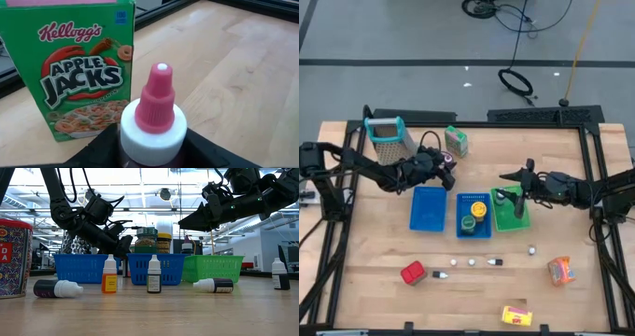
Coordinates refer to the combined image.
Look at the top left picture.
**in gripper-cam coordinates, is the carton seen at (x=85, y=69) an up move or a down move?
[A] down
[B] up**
[B] up

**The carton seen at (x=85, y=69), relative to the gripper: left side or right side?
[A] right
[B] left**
[B] left

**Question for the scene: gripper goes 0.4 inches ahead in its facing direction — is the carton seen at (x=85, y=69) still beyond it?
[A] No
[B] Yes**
[B] Yes

